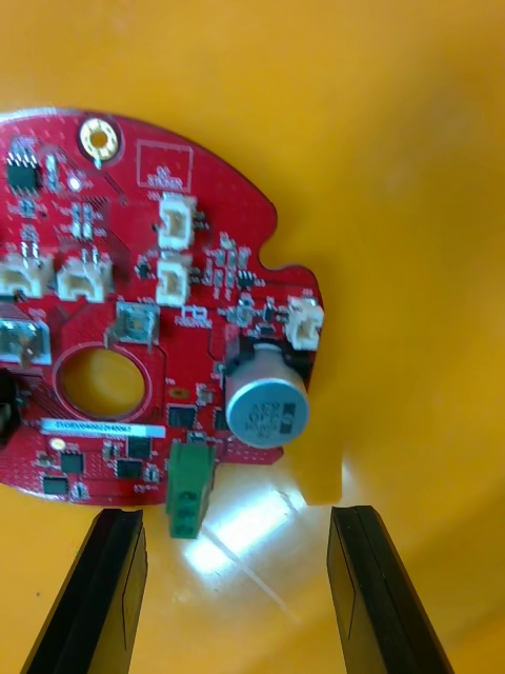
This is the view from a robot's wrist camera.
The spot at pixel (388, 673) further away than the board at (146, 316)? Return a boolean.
false
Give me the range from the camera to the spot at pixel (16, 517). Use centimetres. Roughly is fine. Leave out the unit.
11
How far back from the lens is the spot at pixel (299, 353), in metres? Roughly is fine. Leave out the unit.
0.08
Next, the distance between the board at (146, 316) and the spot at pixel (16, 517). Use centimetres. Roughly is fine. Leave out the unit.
7
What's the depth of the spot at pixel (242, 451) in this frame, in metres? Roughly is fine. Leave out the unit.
0.10
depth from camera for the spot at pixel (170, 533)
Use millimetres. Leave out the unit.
92
